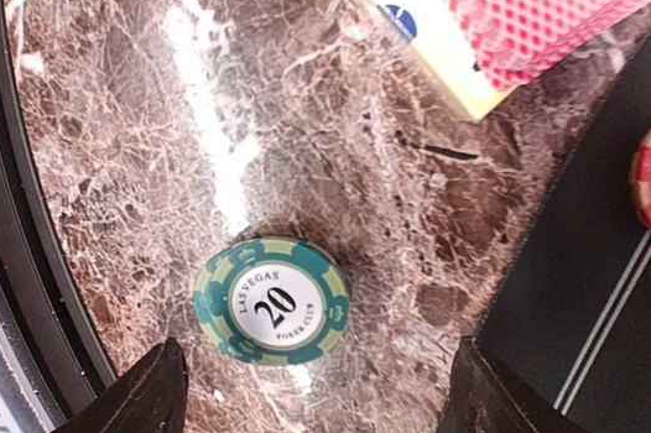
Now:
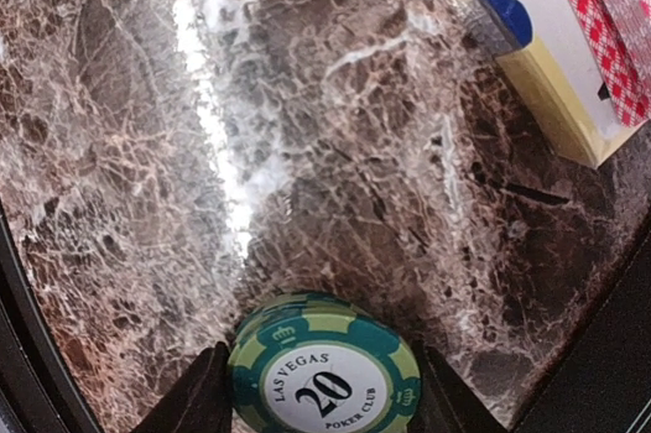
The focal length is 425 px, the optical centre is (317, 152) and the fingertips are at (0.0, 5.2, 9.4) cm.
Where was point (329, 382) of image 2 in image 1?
[279, 297]
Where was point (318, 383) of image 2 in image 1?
[270, 297]
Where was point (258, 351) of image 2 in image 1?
[228, 269]
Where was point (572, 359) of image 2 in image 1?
[504, 292]
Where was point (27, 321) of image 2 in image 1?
[60, 285]
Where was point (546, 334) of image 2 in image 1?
[476, 270]
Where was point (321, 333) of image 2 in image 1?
[272, 254]
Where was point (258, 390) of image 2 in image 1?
[227, 302]
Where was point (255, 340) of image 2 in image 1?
[226, 261]
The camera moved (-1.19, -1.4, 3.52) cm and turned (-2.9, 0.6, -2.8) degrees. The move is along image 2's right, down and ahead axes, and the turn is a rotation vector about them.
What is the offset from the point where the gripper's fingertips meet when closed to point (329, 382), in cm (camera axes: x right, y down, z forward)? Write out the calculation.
Same point in image 1: (279, 297)
Lens distortion: too large to triangulate
Depth by eye: about 7.8 cm
Right of the camera: about 0.2 cm
Down from the camera: about 4.7 cm
From the fingertips = (right, down, depth) - fingertips = (0.2, 4.7, 7.8) - (0.0, 5.2, 9.4) = (0.2, -0.5, -1.6) cm
Is that point where the fingertips would close? maybe
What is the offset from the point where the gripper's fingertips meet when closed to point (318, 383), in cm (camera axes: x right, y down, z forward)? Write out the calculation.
Same point in image 1: (270, 297)
Lens distortion: too large to triangulate
Depth by eye: about 7.8 cm
Right of the camera: about 0.0 cm
Down from the camera: about 4.7 cm
From the fingertips = (right, down, depth) - fingertips = (0.0, 4.7, 7.8) - (0.0, 5.2, 9.4) = (0.0, -0.5, -1.6) cm
Is that point where the fingertips would close? maybe
